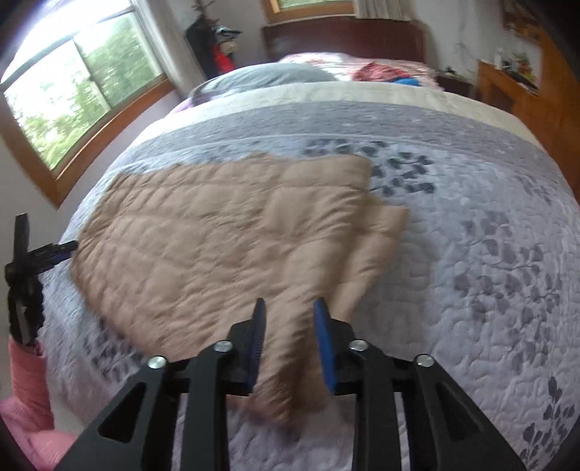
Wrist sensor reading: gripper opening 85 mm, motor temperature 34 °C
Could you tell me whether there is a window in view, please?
Yes, there is a window at the upper left.

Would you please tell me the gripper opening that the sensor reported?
85 mm

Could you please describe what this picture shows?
A folded tan quilted item lies on a bed with a grey patterned cover, with black gripper jaws in the foreground, another gripper held at the left, and a window and more furniture in the background.

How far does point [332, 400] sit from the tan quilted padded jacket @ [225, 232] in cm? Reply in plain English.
roughly 20.0 cm

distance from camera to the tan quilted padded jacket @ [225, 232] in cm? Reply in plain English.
Maybe 23.9 cm.

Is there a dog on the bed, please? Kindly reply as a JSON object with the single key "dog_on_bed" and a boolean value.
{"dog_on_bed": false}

